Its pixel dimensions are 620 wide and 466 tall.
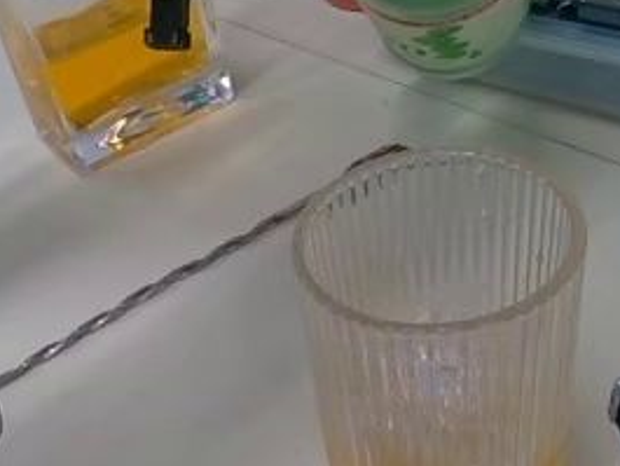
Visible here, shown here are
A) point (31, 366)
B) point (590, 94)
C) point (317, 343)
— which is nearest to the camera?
point (317, 343)

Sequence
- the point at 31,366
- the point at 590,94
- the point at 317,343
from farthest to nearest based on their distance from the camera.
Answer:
1. the point at 590,94
2. the point at 31,366
3. the point at 317,343

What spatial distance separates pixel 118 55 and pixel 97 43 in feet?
0.038

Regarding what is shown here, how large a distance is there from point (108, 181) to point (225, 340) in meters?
0.129

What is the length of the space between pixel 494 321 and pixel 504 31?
8.20 inches

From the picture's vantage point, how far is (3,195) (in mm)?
424

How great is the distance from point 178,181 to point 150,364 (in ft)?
0.378

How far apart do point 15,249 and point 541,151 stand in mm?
226

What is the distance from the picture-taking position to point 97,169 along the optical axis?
0.430 m

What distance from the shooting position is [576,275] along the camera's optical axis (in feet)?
0.668

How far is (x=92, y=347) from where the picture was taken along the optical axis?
0.334 m

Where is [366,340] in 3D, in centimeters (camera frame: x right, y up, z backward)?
(1.2, -2.4, -20.8)

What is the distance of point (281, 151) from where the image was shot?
1.392ft

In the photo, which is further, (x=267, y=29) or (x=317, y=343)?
(x=267, y=29)

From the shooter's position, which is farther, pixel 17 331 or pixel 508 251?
pixel 17 331

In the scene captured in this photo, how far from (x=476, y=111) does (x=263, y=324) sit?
15.6cm

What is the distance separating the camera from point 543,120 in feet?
1.355

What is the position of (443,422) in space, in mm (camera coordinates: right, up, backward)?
(31, -44, -215)

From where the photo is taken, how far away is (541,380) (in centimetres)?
21.6

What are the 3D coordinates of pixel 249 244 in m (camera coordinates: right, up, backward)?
(-0.025, -0.005, -0.371)

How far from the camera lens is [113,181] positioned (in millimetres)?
422

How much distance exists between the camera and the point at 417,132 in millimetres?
421
